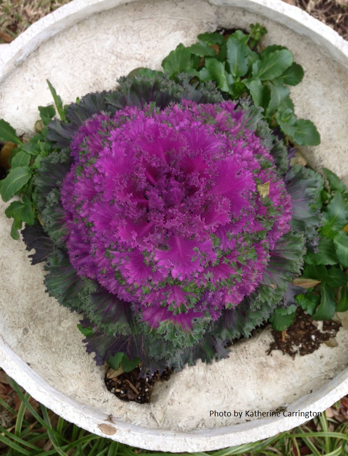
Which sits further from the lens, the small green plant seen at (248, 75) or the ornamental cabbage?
The small green plant is more distant.

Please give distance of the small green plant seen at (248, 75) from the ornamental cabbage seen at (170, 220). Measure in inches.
I get 11.2 inches.

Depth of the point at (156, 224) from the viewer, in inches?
Approximately 23.0 inches.

